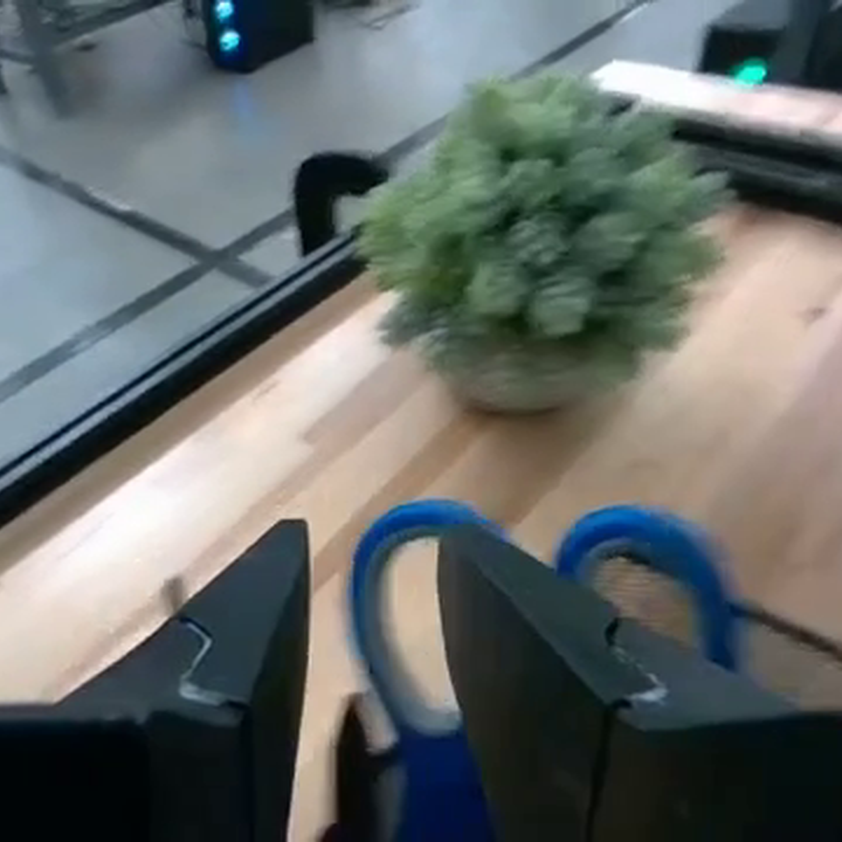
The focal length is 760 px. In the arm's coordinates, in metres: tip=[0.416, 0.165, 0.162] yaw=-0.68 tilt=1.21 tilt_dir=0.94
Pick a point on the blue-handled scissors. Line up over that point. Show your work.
Blue-handled scissors: pixel (438, 784)
Going straight down, the gripper lands at: (409, 761)
Error right in the picture ≈ 0.005 m
Error up in the picture ≈ -0.004 m
Picture right, in the arm's axes = (cos(yaw), sin(yaw)) = (cos(-0.68), sin(-0.68)) = (0.778, -0.629)
Picture up, in the arm's axes = (-sin(yaw), cos(yaw)) = (0.629, 0.778)
Move = error right × picture right + error up × picture up = 0.005 × (0.778, -0.629) + (-0.004) × (0.629, 0.778) = (0.001, -0.006) m
New position = tip + move = (0.416, 0.165) + (0.001, -0.006) = (0.417, 0.159) m
Distance to move = √(0.001² + (-0.006)²) = 0.006 m
Lined up before the move (within 0.02 m)? 0.006 < 0.02, so yes
